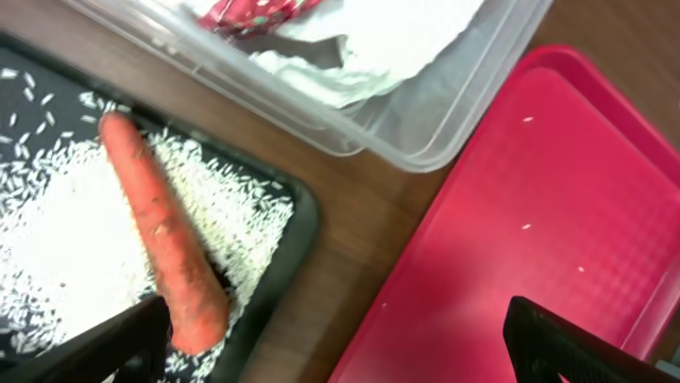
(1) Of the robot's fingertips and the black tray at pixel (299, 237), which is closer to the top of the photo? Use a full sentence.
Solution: The black tray at pixel (299, 237) is nearer the top of the photo than the robot's fingertips.
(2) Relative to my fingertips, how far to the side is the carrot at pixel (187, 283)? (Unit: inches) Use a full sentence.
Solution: The off-center distance of the carrot at pixel (187, 283) from the gripper centerline is 3.3 inches left.
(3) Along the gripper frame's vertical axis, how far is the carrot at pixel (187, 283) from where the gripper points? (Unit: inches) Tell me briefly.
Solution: Go 2.3 inches down.
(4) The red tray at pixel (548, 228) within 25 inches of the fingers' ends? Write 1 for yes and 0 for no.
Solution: 1
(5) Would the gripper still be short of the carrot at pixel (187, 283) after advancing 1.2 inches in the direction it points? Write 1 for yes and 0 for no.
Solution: 1
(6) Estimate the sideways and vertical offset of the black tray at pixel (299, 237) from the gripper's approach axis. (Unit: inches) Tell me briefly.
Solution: You'd move 1.1 inches left and 2.4 inches down.
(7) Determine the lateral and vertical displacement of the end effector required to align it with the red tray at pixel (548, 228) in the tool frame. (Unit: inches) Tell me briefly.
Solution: Shift 7.2 inches right and 3.4 inches down.
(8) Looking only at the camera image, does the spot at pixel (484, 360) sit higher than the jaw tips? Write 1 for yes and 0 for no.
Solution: 0.
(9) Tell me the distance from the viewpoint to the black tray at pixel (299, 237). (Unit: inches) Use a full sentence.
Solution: From where the picture was taken, the black tray at pixel (299, 237) is about 9.4 inches away.
